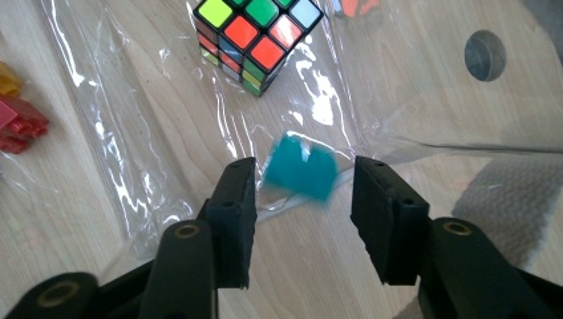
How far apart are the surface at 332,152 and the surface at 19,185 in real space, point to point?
8.7 inches
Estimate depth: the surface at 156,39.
8.2 inches
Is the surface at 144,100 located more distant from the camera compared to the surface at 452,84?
No
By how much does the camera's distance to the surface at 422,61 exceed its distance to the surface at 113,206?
2.3 inches
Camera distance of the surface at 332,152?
9.4 inches
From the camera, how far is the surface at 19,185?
7.4 inches
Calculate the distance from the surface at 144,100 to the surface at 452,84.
10.5 inches
